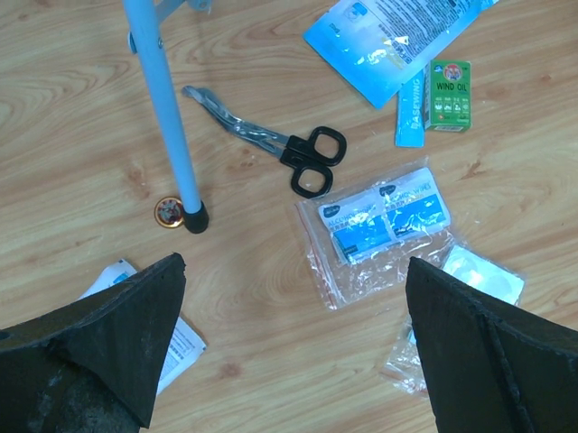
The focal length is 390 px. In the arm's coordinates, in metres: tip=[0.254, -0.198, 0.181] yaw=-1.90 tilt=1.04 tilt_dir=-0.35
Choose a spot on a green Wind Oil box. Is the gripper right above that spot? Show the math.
Green Wind Oil box: at (448, 72)
Where the gripper would land: (285, 271)
Offset right in the picture ~ 0.134 m
Offset up in the picture ~ 0.165 m
Picture right, in the arm's axes = (cos(yaw), sin(yaw)) = (cos(-1.90), sin(-1.90)) = (-0.323, -0.946)
Picture up, in the arm's axes = (-sin(yaw), cos(yaw)) = (0.946, -0.323)
Move = offset right * picture right + offset up * picture up = 0.134 * (-0.323, -0.946) + 0.165 * (0.946, -0.323) = (0.113, -0.180) m
Goal = tip + move = (0.254, -0.198) + (0.113, -0.180) = (0.367, -0.378) m
Length of the move = sqrt(0.113**2 + (-0.180)**2) = 0.213 m
Lined up (within 0.02 m)? 0.213 >= 0.02, so no
